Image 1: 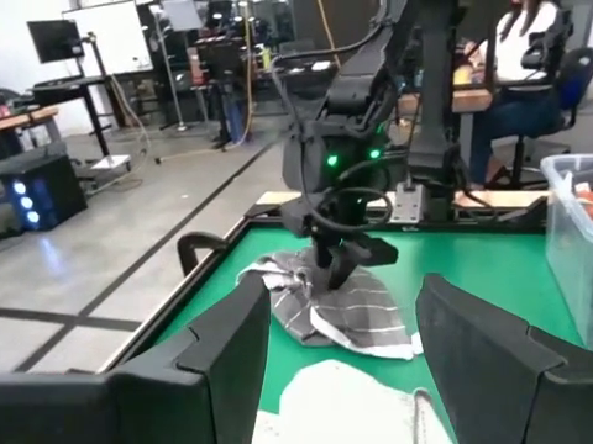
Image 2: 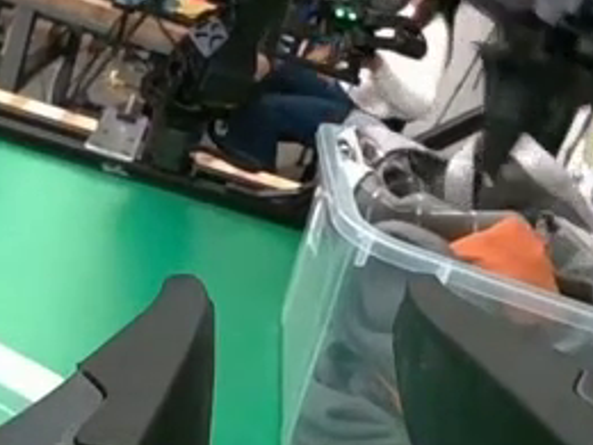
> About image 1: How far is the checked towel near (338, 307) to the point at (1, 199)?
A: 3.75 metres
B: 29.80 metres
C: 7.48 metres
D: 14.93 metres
A
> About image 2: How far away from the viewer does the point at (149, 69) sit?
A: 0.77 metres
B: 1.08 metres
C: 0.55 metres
A
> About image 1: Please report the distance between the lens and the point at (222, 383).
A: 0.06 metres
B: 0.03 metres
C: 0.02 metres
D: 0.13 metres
A
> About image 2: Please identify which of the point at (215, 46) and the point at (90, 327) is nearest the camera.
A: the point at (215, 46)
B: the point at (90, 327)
B
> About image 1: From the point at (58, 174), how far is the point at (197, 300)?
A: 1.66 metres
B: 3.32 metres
B
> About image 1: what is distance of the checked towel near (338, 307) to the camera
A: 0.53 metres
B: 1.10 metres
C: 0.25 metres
A
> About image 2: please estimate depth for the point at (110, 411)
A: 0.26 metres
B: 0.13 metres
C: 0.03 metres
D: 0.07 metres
D
